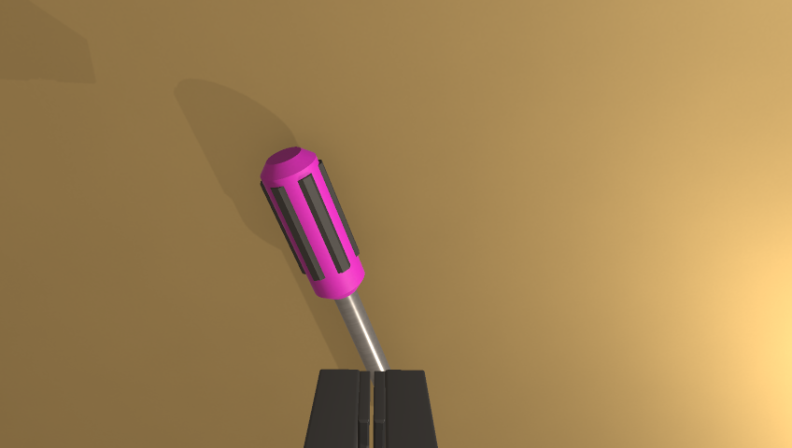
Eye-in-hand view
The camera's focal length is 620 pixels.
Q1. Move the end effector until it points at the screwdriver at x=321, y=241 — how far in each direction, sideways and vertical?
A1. The planar move that aligns the end effector with the screwdriver at x=321, y=241 is 1.4 cm to the left and 1.9 cm up.

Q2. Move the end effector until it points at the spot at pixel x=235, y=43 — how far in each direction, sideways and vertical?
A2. The planar move that aligns the end effector with the spot at pixel x=235, y=43 is 3.4 cm to the left and 6.7 cm up.

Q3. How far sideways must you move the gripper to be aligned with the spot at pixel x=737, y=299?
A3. The left/right gap between the gripper fingers and the spot at pixel x=737, y=299 measures 11.4 cm to the right.

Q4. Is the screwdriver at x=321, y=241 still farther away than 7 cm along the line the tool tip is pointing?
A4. No.

